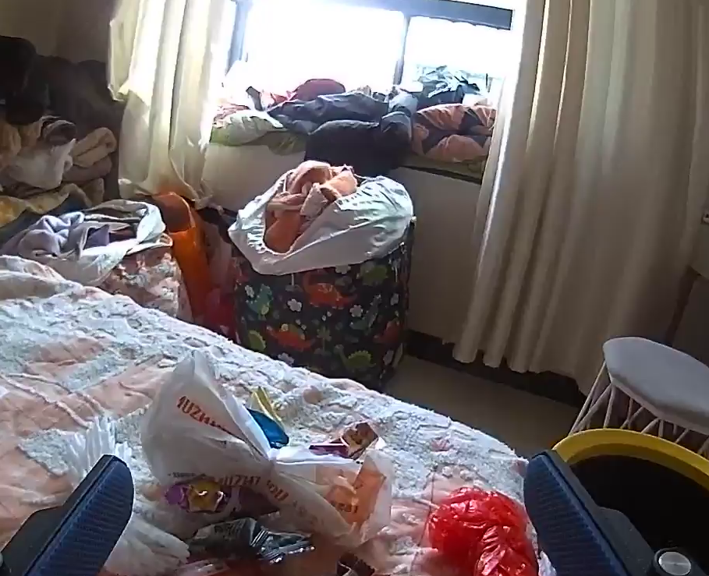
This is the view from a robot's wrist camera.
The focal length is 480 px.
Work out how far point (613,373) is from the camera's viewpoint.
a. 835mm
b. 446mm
a

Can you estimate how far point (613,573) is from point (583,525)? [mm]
14mm.

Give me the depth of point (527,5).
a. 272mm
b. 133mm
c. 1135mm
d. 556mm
c

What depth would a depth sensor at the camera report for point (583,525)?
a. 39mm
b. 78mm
b

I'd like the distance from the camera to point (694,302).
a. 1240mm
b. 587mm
a

